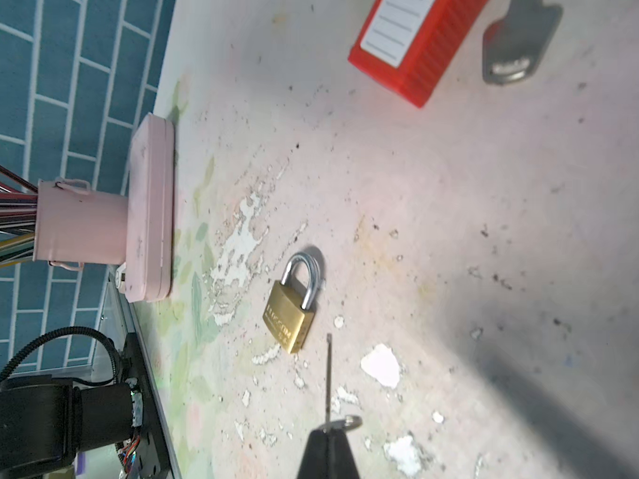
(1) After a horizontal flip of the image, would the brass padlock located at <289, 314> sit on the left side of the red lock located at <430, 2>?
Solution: no
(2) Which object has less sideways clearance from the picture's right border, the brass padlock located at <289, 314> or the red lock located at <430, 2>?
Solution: the red lock
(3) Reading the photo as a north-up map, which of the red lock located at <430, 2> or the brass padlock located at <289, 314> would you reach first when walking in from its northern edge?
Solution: the red lock
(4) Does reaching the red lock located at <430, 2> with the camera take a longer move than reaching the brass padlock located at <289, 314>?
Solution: no
